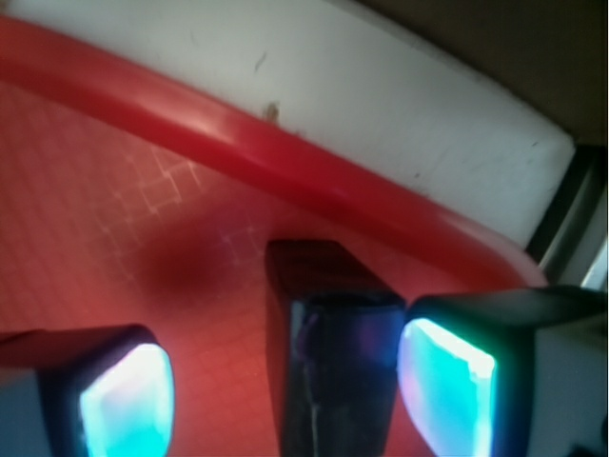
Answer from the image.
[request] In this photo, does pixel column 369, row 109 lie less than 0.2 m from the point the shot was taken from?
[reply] Yes
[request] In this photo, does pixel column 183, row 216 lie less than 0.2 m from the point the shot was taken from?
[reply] Yes
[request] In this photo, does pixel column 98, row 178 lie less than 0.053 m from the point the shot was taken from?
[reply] No
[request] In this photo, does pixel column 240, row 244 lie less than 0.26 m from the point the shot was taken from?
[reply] Yes
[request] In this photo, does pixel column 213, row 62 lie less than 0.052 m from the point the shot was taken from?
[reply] No
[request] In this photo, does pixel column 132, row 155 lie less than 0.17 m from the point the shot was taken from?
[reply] Yes
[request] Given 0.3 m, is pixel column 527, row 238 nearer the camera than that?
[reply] Yes
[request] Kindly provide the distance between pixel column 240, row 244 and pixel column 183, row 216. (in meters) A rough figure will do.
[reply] 0.02
